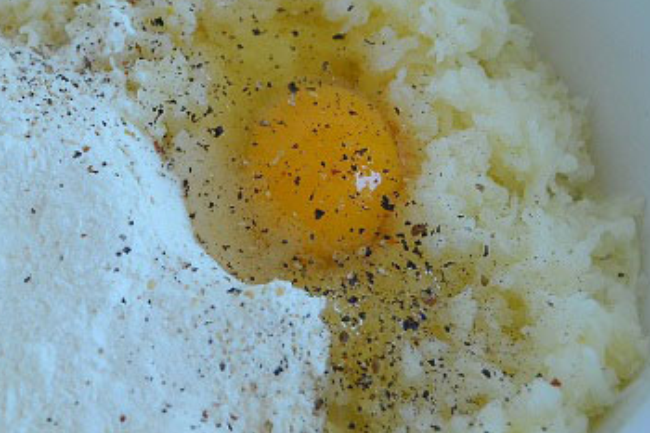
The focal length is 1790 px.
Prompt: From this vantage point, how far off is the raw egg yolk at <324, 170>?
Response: That's 37.3 centimeters.

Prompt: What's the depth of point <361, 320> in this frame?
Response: Close to 35.7 centimeters.

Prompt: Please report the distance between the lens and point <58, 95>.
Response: Somewhere near 37.1 centimeters.

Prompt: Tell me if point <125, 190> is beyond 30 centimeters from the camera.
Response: Yes

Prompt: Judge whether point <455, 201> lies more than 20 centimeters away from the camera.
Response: Yes

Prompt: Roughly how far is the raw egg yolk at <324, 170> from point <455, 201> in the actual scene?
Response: approx 2.8 centimeters

